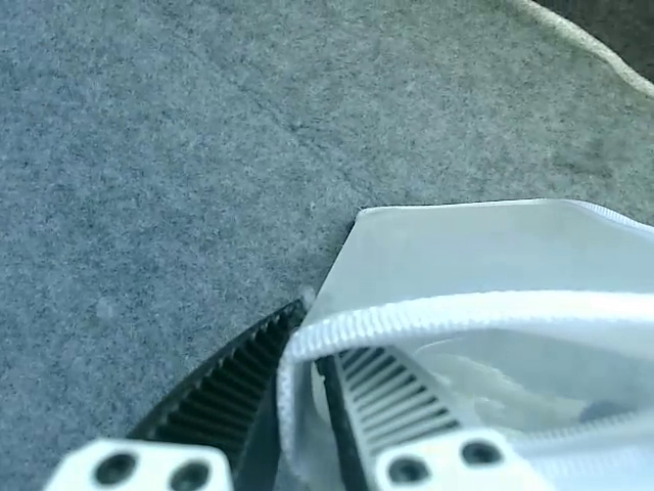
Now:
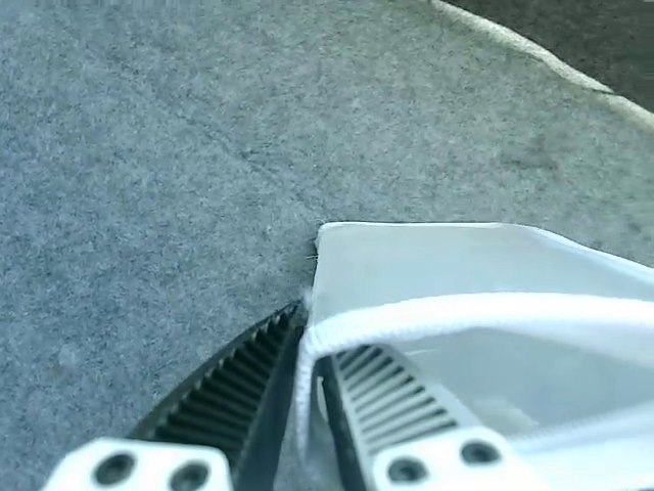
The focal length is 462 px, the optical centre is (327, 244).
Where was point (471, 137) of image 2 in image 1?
[526, 135]
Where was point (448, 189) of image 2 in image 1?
[496, 186]
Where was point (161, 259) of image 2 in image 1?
[203, 224]
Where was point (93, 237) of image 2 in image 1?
[136, 194]
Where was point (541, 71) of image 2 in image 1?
[605, 73]
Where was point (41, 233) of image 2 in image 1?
[85, 185]
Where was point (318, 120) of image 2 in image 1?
[372, 100]
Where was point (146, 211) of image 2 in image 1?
[191, 174]
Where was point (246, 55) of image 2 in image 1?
[304, 26]
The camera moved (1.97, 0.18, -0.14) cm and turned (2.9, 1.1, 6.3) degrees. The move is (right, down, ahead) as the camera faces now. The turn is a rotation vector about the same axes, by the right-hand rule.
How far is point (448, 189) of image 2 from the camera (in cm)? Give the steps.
Match in image 1: (496, 186)
Lens distortion: small
Corrected for the turn = (496, 186) rotated by (-2.9, -1.1, -6.3) degrees = (479, 192)
Parallax in x = 479 − 448 = 31 px
Pixels from centre = 479 − 327 = 152 px
Depth = (focal length × move right − pixels from centre × move ahead) / parallax = (462 × 1.97 − 152 × (-0.14)) / 31 = (910.14 − (-21.28)) / 31 = 931.42 / 31 = 30.0 cm
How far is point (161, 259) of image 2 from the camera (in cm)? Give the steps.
Match in image 1: (203, 224)
Lens distortion: small
Corrected for the turn = (203, 224) rotated by (-2.9, -1.1, -6.3) degrees = (193, 262)
Parallax in x = 193 − 161 = 32 px
Pixels from centre = 193 − 327 = -134 px
Depth = (focal length × move right − pixels from centre × move ahead) / parallax = (462 × 1.97 − (-134) × (-0.14)) / 32 = (910.14 − 18.76) / 32 = 891.38 / 32 = 27.9 cm
